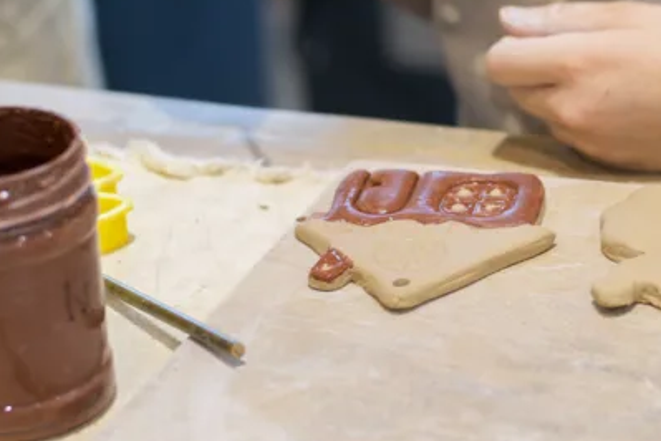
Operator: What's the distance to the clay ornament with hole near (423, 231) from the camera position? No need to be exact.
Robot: 68 cm.
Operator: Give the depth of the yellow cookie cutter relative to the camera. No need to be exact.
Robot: 71 cm.
